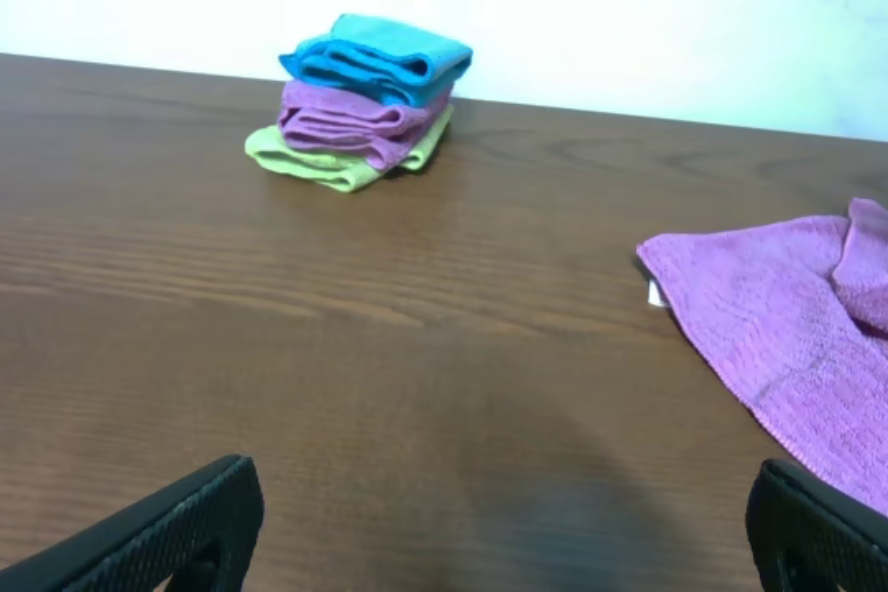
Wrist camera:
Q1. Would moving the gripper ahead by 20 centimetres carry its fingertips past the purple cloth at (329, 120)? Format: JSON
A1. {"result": false}

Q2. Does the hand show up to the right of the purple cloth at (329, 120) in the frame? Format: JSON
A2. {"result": true}

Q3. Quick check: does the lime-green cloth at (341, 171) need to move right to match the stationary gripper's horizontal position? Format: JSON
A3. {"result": true}

